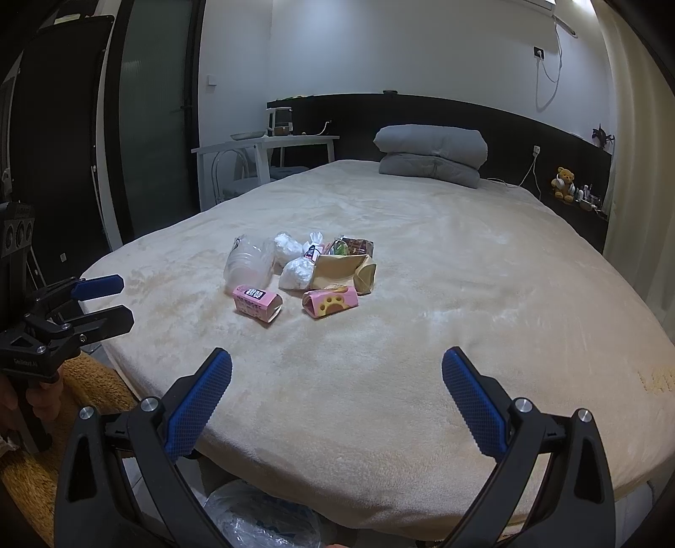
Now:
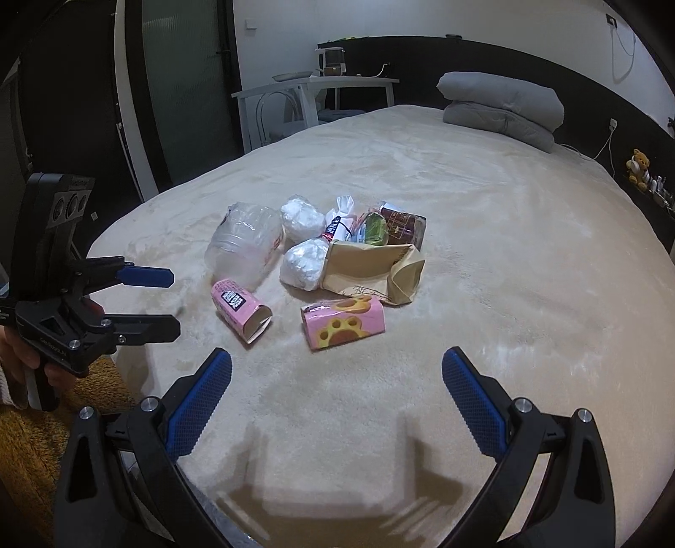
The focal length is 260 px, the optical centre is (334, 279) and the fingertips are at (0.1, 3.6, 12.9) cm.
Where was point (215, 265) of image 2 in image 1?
[228, 279]
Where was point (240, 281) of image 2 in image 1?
[251, 288]
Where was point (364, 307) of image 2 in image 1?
[344, 289]
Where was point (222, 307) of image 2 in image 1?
[246, 300]
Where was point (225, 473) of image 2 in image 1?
[262, 419]
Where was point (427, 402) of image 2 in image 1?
[394, 335]
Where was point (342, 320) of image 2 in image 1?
[332, 297]
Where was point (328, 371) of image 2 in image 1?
[327, 330]
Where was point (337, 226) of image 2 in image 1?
[314, 251]
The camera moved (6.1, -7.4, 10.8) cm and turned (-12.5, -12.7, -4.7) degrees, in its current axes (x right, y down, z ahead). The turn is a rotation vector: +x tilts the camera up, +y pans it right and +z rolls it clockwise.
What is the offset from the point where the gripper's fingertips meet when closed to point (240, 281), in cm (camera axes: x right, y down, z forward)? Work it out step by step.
Match in image 1: (251, 288)
Lens distortion: small
With the camera's turn undone = (251, 288) rotated by (12.5, 12.7, 4.7) degrees = (312, 227)
Parallax in x = 312 - 240 = 72 px
Pixels from centre = 312 - 334 = -22 px
Depth = (focal length * move right - pixels from centre * move ahead) / parallax = (260 * 6.1 - (-22) * 10.8) / 72 = (1586 - (-237.6)) / 72 = 1823.6 / 72 = 25.3 cm
Right of the camera ≈ -9.6 cm
Down from the camera ≈ 0.2 cm
Offset = (right, down, depth) - fingertips = (-9.6, 0.2, 25.3) - (0.1, 3.6, 12.9) = (-9.7, -3.4, 12.4) cm
Between the fingers? no
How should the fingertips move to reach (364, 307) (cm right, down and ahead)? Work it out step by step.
Match in image 1: (344, 289)
Lens distortion: small
With the camera's turn undone = (344, 289) rotated by (12.5, 12.7, 4.7) degrees = (405, 234)
Parallax in y = 234 - 307 = -73 px
Pixels from centre = 234 - 279 = -45 px
Depth = (focal length * move down - pixels from centre * move ahead) / parallax = (260 * (-7.4) - (-45) * 10.8) / (-73) = (-1924 - (-486)) / (-73) = -1438 / (-73) = 19.7 cm
Right of the camera = (x - centre x) * depth / focal length = (364 - 334) * 19.7 / 260 = 2.3 cm
Down from the camera = (y - centre y) * depth / focal length = (307 - 279) * 19.7 / 260 = 2.1 cm
Offset = (right, down, depth) - fingertips = (2.3, 2.1, 19.7) - (0.1, 3.6, 12.9) = (2.2, -1.5, 6.8) cm
Between the fingers? no
